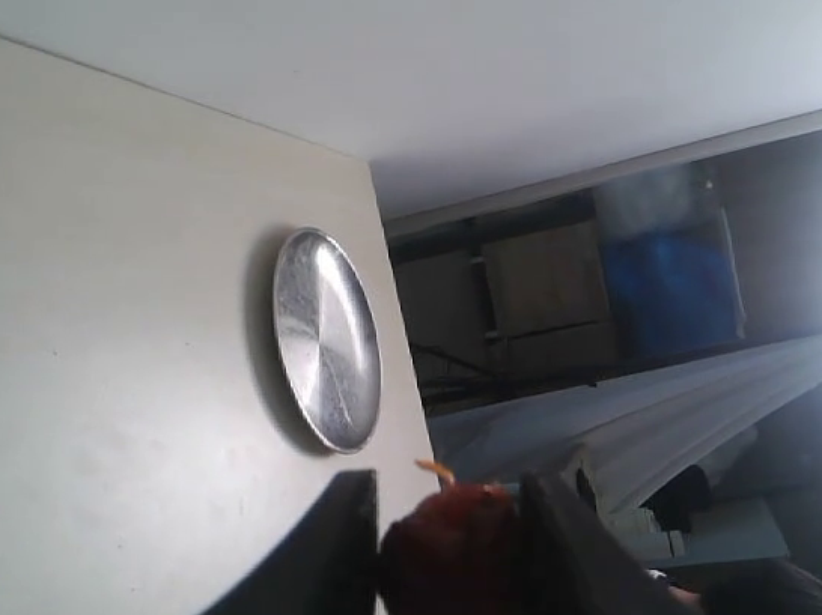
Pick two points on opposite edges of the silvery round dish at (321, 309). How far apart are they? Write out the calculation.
Actual span ≈ 20.3 cm
Edge pixels: (307, 229), (347, 451)
Span in the image = √((347 - 307)² + (451 - 229)²) = 226 px
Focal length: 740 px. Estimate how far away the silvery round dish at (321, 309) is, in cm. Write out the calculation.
Distance = focal length · actual span / span in the image = 740 · 20.3 / 226 = 66.5 cm
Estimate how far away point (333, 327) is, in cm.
69.6
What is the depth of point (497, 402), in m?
2.50
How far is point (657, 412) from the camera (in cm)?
224.5
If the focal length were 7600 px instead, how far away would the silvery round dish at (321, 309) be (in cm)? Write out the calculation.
Distance = focal length · actual span / span in the image = 7600 · 20.3 / 226 = 682.7 cm
